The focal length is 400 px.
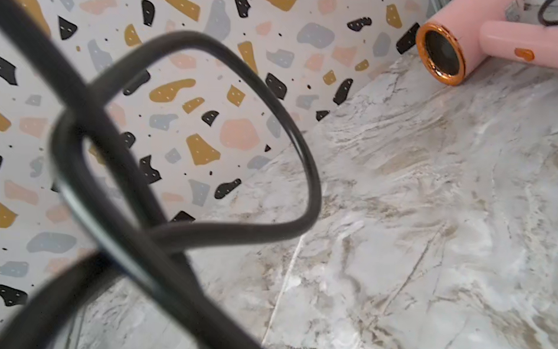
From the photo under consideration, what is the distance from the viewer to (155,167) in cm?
66.3

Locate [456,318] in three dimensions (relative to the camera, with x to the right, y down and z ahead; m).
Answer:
(0.120, 0.091, 0.245)

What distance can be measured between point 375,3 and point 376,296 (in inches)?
20.14

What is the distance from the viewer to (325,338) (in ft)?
0.992

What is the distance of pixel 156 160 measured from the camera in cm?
66.1

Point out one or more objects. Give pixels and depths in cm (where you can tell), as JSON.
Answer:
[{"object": "pink hair dryer", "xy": [498, 26], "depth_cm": 40.0}, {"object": "cord", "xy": [137, 192]}]

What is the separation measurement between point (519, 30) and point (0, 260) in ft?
2.437

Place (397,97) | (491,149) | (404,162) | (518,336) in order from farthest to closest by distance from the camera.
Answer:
(397,97), (404,162), (491,149), (518,336)

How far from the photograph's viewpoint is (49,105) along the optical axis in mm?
611

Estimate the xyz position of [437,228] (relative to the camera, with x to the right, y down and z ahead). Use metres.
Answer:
(0.133, 0.042, 0.312)

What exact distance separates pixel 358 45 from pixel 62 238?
54.2 centimetres

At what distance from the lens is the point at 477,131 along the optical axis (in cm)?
37.1

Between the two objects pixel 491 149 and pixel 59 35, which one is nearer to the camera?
pixel 491 149

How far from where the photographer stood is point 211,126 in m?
0.663

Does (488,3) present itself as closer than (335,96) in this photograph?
Yes

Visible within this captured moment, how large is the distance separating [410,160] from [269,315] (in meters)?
0.203

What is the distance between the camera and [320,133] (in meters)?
0.574

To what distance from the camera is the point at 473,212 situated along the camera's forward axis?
302mm
